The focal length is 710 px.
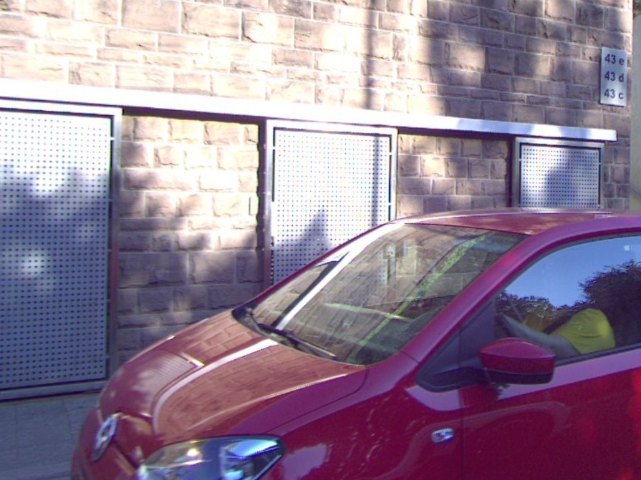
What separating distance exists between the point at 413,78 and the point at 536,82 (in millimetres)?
1489

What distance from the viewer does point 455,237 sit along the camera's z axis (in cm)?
278

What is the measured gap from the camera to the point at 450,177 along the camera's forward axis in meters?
6.76

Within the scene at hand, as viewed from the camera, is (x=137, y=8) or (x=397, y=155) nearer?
(x=137, y=8)

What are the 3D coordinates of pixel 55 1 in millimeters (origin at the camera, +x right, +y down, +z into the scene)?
(-1911, -1686, 5313)

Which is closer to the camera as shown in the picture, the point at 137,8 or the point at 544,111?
the point at 137,8

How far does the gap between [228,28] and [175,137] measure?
958 millimetres

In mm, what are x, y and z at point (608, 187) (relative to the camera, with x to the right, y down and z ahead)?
(3227, -561, 7573)

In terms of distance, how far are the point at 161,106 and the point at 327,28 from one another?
156cm

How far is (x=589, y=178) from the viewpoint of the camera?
736cm

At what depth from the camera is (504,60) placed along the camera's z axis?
6.92 m

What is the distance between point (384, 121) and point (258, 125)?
3.86ft

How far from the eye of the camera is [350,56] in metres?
6.25

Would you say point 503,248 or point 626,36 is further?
point 626,36

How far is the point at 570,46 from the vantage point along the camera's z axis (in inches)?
285

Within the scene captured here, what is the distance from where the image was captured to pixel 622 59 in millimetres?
7576

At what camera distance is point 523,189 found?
7.19 metres

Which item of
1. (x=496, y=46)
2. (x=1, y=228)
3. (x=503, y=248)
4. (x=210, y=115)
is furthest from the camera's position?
(x=496, y=46)

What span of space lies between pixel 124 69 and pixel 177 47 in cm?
44

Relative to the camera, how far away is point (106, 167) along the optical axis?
5423 millimetres

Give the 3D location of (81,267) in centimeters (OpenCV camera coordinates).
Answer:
(-172, 18, 541)

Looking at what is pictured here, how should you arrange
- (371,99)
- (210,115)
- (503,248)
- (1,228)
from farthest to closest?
(371,99) → (210,115) → (1,228) → (503,248)

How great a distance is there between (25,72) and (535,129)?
467cm
